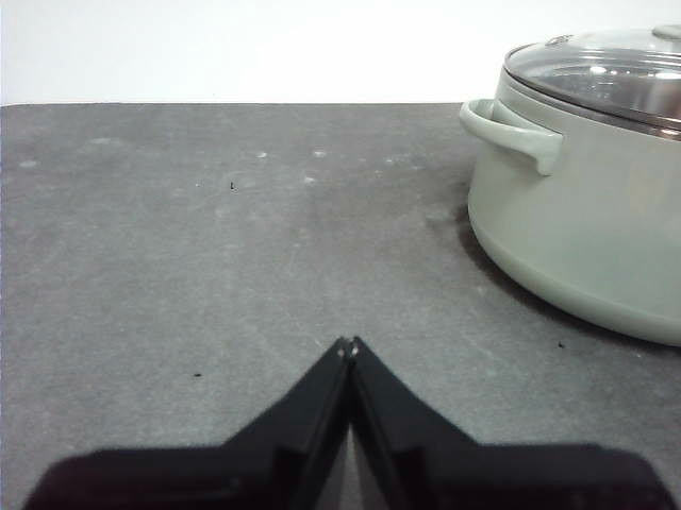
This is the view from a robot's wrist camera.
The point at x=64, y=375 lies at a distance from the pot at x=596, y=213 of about 12 inches.
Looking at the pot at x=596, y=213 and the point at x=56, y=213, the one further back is the point at x=56, y=213.
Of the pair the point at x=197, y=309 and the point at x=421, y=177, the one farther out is the point at x=421, y=177.
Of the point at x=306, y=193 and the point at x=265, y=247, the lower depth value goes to the point at x=265, y=247.
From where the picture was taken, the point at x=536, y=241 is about 12 inches away.
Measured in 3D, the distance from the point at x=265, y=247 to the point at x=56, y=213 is 7 inches.
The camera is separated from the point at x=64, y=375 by 11 inches.
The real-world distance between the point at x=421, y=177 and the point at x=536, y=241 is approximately 9 inches.
